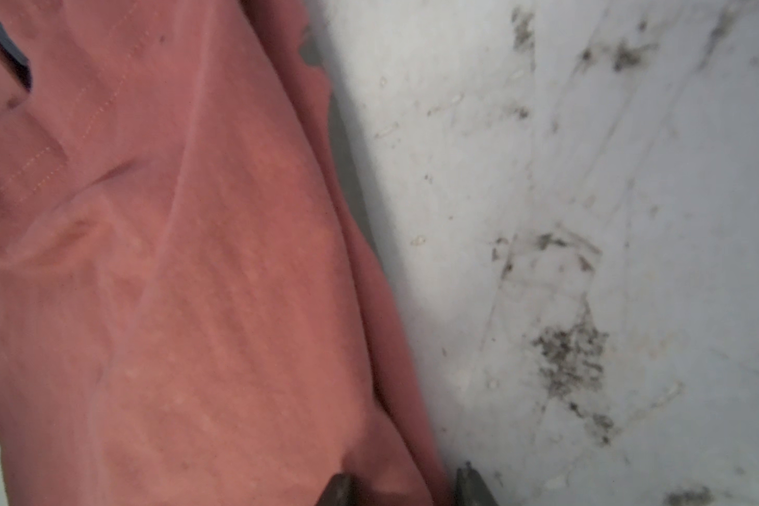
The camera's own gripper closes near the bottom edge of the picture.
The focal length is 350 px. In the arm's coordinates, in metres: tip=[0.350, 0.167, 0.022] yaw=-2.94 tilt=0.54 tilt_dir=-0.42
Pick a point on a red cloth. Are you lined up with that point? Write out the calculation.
Red cloth: at (132, 224)
Going straight down, the gripper lands at: (404, 494)
Gap right in the picture ≈ -0.092 m
Gap up in the picture ≈ 0.068 m
Picture right, in the arm's axes = (cos(yaw), sin(yaw)) = (cos(-2.94), sin(-2.94)) = (-0.980, -0.200)
Picture up, in the arm's axes = (-sin(yaw), cos(yaw)) = (0.200, -0.980)
Move = gap right × picture right + gap up × picture up = -0.092 × (-0.980, -0.200) + 0.068 × (0.200, -0.980) = (0.104, -0.048) m
New position = tip + move = (0.350, 0.167) + (0.104, -0.048) = (0.454, 0.119) m
Length of the move = √(0.104² + (-0.048)²) = 0.115 m
Lined up (within 0.02 m)? 0.115 ≥ 0.02, so no
